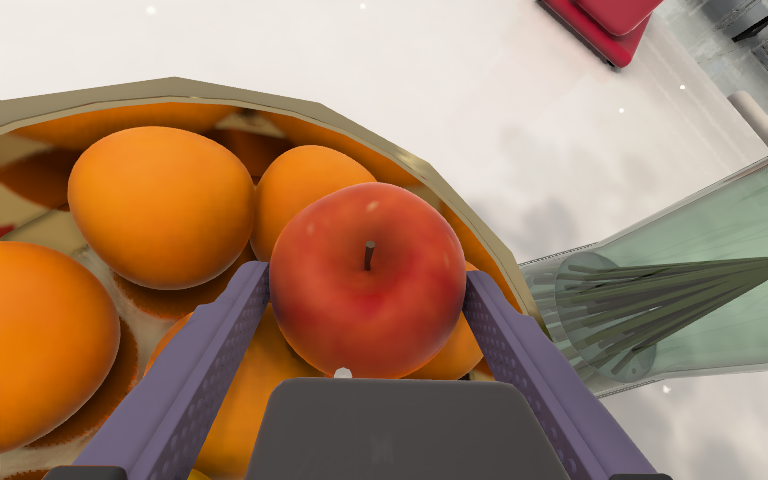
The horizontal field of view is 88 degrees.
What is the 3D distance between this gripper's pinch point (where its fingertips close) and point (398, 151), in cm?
10.3

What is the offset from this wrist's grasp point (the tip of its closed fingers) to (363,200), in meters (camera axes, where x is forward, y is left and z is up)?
(-0.026, 0.000, 0.033)

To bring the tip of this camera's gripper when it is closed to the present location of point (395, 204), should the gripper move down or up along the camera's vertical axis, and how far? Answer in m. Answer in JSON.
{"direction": "up", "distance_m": 0.031}

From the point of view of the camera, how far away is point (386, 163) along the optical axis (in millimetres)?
238

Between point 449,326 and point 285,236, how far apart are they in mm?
67

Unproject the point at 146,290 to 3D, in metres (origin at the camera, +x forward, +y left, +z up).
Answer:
(0.215, 0.129, -0.027)

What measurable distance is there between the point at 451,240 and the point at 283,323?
6.6cm

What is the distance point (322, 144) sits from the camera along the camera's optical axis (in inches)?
9.33

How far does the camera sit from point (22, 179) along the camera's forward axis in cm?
18.3

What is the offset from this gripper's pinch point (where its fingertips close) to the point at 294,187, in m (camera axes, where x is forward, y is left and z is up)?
(0.024, 0.036, 0.044)

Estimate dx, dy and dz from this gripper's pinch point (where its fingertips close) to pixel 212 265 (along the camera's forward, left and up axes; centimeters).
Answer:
(1.9, 7.4, 0.7)

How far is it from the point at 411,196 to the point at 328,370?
0.07m

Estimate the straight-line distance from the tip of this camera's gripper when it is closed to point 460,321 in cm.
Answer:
5.6

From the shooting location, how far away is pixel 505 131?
0.46 metres

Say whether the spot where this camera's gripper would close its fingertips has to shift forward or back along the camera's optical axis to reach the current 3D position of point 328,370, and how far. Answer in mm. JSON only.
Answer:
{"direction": "back", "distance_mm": 27}

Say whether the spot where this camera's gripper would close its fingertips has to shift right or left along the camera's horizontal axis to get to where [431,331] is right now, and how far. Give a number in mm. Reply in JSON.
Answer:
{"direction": "right", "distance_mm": 23}

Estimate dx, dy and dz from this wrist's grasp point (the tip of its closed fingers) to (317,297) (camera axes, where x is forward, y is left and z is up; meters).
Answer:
(-0.039, 0.015, 0.000)

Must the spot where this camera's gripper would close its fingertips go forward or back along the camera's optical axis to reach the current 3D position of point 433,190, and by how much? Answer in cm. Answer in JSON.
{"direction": "forward", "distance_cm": 6.9}

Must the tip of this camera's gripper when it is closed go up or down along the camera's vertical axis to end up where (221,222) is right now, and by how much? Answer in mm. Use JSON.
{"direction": "up", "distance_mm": 27}

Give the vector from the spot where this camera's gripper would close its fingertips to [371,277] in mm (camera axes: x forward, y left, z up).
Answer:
(-27, -3, 5)
